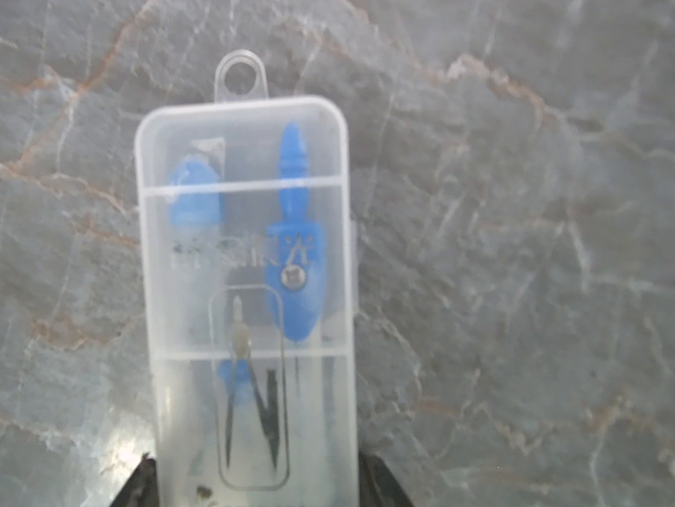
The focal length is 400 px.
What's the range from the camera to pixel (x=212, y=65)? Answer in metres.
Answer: around 0.088 m
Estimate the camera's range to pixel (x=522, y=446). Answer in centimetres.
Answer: around 10.3 cm
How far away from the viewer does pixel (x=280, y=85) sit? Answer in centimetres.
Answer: around 9.0 cm
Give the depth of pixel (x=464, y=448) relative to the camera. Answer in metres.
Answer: around 0.102 m
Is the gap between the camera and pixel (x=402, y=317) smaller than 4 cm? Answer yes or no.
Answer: no
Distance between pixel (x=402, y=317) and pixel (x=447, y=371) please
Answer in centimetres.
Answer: around 1.6 cm
